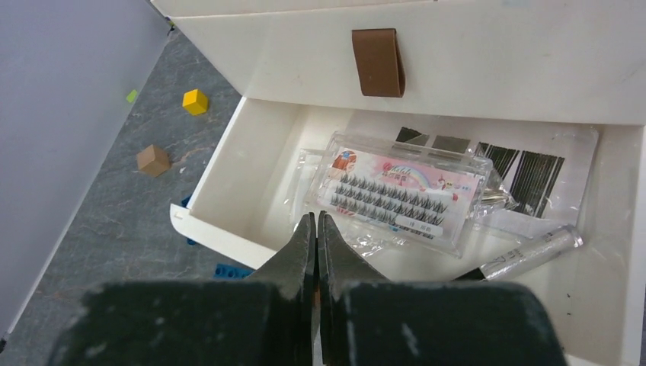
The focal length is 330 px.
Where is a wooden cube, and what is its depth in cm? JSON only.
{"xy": [153, 163], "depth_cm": 46.0}
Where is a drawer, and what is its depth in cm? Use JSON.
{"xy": [586, 285], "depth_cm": 17.1}
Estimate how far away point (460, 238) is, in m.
0.20
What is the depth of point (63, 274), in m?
0.47
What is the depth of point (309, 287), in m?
0.07
